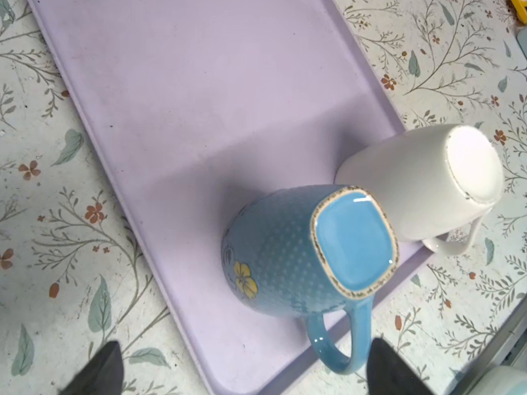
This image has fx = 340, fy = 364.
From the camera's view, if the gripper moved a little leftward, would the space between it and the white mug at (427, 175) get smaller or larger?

larger

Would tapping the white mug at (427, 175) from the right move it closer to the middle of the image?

yes

